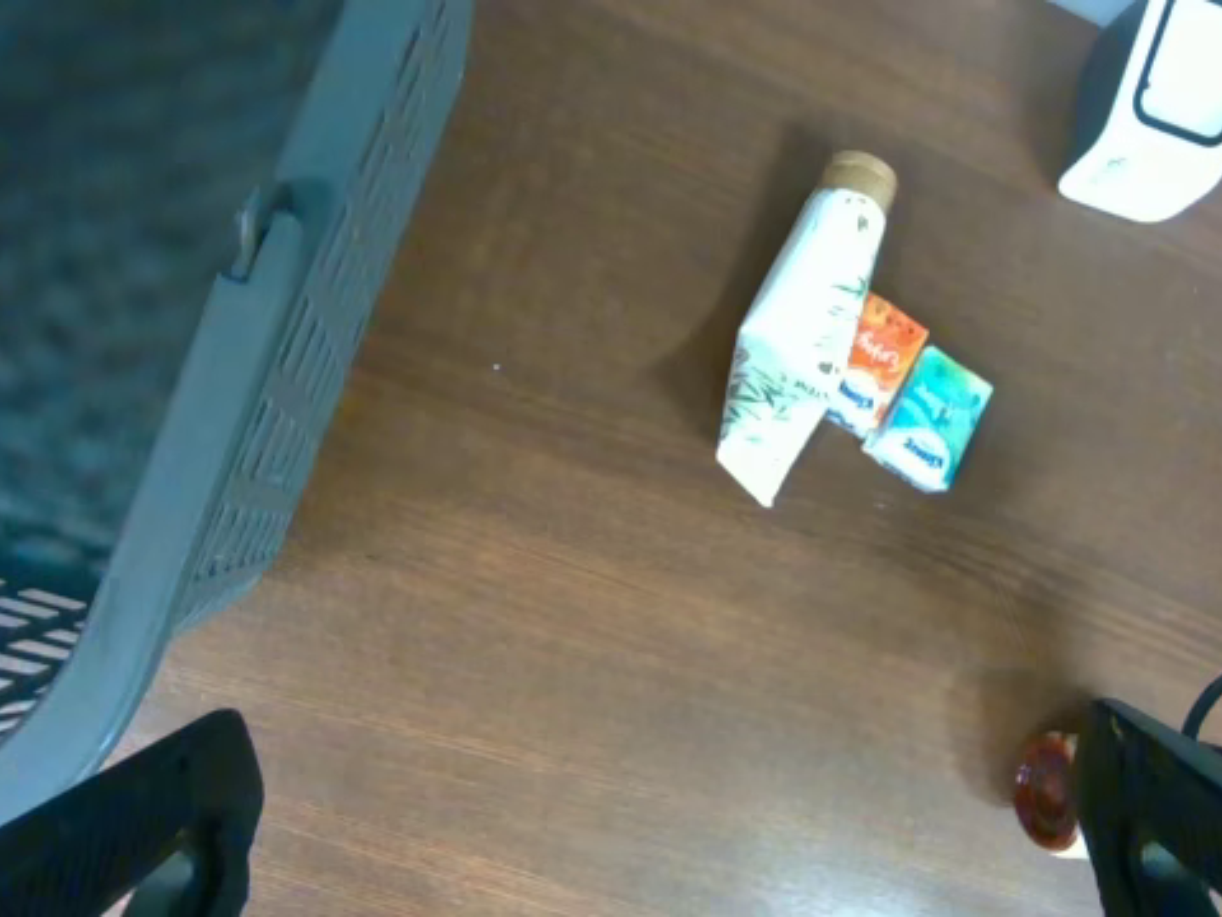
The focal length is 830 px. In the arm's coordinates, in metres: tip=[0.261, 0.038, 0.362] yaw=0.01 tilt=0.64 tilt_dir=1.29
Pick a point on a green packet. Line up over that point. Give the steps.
Green packet: pixel (927, 431)
Where the gripper would land: (529, 620)
Gap right in the picture ~ 0.226 m
Gap up in the picture ~ 0.112 m
Picture right, in the arm's axes = (cos(yaw), sin(yaw)) = (cos(0.01), sin(0.01)) = (1.000, 0.010)
Picture up, in the arm's axes = (-sin(yaw), cos(yaw)) = (-0.010, 1.000)
Move = gap right * picture right + gap up * picture up = 0.226 * (1.000, 0.010) + 0.112 * (-0.010, 1.000) = (0.225, 0.114) m
New position = tip + move = (0.261, 0.038) + (0.225, 0.114) = (0.486, 0.152) m
Distance to move = sqrt(0.225**2 + 0.114**2) = 0.252 m
Lined up before the move (within 0.02 m)? 0.252 >= 0.02, so no
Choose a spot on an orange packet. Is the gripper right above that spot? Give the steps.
Orange packet: pixel (887, 345)
Where the gripper would land: (529, 620)
Gap right in the picture ~ 0.203 m
Gap up in the picture ~ 0.164 m
Picture right, in the arm's axes = (cos(yaw), sin(yaw)) = (cos(0.01), sin(0.01)) = (1.000, 0.010)
Picture up, in the arm's axes = (-sin(yaw), cos(yaw)) = (-0.010, 1.000)
Move = gap right * picture right + gap up * picture up = 0.203 * (1.000, 0.010) + 0.164 * (-0.010, 1.000) = (0.201, 0.166) m
New position = tip + move = (0.261, 0.038) + (0.201, 0.166) = (0.462, 0.204) m
Distance to move = sqrt(0.201**2 + 0.166**2) = 0.261 m
Lined up (within 0.02 m)? 0.261 >= 0.02, so no
